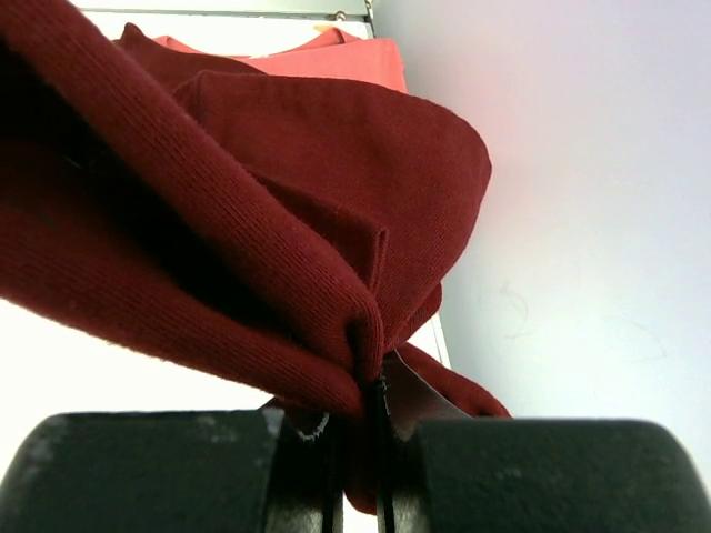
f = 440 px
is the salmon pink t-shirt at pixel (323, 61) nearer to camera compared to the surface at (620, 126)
no
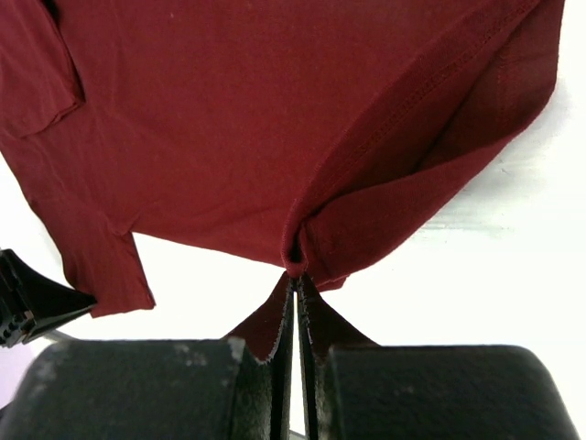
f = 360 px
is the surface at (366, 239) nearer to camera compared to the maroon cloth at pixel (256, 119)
yes
